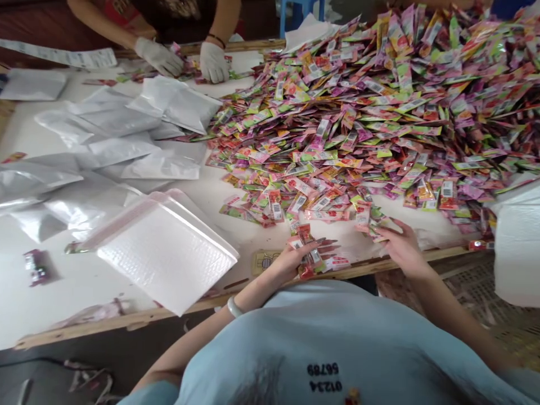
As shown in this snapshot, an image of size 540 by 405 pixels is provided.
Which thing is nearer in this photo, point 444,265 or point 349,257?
point 349,257

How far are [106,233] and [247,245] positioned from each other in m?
0.29

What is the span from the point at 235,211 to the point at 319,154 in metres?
0.29

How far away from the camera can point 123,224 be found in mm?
438

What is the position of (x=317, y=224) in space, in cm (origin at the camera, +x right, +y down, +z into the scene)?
(12.6, 7.7, 45.5)

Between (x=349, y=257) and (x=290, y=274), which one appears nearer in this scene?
(x=290, y=274)

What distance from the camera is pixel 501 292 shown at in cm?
32.7

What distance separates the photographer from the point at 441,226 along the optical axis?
412 millimetres

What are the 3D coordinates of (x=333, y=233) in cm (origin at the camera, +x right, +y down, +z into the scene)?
(16.6, 10.7, 44.3)

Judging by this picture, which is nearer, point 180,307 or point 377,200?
point 180,307

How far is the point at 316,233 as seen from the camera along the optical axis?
0.46 meters

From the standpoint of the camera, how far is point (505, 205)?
32.2 centimetres

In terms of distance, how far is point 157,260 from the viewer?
0.40m

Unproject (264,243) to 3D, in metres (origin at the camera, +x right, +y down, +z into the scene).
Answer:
(-0.011, 0.134, 0.453)

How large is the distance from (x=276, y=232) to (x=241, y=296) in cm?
19.2

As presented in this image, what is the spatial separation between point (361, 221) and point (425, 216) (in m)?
0.21

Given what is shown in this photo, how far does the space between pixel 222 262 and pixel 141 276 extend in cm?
16.2

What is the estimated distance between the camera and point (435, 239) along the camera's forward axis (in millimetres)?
393

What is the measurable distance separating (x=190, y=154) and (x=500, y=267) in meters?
0.86

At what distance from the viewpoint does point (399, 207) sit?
448mm

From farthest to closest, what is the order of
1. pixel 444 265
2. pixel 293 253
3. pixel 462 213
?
pixel 444 265
pixel 462 213
pixel 293 253

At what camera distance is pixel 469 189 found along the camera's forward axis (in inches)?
14.58

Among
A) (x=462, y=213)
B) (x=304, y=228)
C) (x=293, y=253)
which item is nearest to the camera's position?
(x=293, y=253)
